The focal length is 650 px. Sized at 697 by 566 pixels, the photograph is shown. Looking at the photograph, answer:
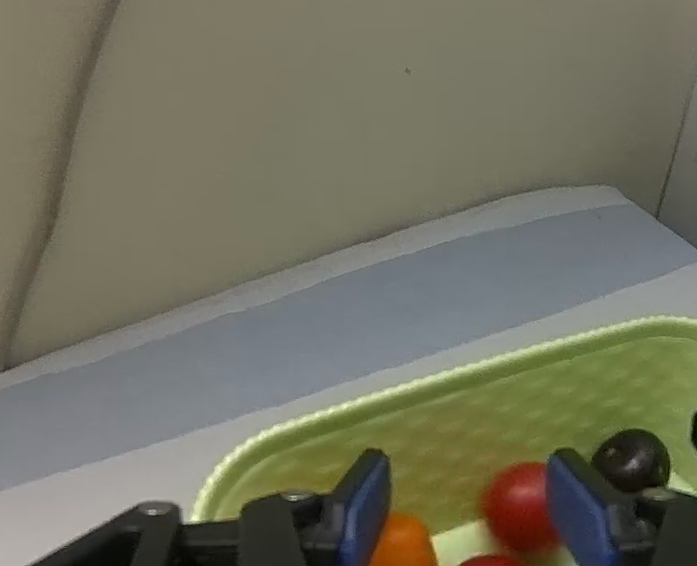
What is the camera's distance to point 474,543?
0.615ft

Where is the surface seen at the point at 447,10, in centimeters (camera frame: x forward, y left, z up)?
(27.3, -4.1, 12.5)

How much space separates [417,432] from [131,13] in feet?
0.600

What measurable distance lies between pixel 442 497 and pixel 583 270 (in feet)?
0.524

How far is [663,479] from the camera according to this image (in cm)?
17.4

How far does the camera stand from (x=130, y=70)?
233mm

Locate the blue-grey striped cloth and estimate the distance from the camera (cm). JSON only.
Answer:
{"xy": [290, 344], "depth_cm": 27.3}

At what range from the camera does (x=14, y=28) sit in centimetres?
20.3

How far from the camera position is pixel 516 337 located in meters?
0.266

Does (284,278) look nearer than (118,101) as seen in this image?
No

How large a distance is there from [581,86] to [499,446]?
232mm

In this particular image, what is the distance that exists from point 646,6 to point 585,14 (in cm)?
4.8

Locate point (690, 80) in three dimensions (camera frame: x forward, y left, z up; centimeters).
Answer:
(36.2, -21.7, 13.7)

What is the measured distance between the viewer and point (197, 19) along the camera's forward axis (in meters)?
0.233

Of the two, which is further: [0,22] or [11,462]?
[11,462]

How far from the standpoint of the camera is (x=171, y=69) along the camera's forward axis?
241 mm

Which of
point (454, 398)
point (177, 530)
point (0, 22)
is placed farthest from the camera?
point (0, 22)

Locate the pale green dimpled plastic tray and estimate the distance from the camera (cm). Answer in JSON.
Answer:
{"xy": [654, 336], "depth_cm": 18.4}

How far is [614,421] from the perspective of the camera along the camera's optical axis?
0.193 m
